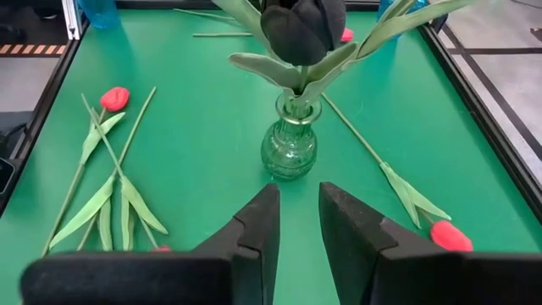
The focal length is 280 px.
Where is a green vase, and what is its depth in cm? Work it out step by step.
Pixel: (289, 143)
Endpoints: (265, 135), (317, 142)
Span in pixels = sqrt((317 - 265)**2 + (142 - 135)**2) = 52 px
Real span ~ 6.7 cm
Distance = focal length * real span / span in pixels = 280 * 6.7 / 52 = 36.1 cm
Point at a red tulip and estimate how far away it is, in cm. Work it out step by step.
Pixel: (113, 101)
Endpoints: (105, 109), (125, 89)
Span in pixels = sqrt((125 - 105)**2 + (109 - 89)**2) = 28 px
Real span ~ 4.4 cm
Distance = focal length * real span / span in pixels = 280 * 4.4 / 28 = 44.0 cm
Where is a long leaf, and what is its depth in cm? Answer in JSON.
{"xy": [130, 191], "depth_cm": 35.6}
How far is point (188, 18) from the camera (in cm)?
60.2
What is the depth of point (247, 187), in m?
0.388
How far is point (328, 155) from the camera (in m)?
0.427
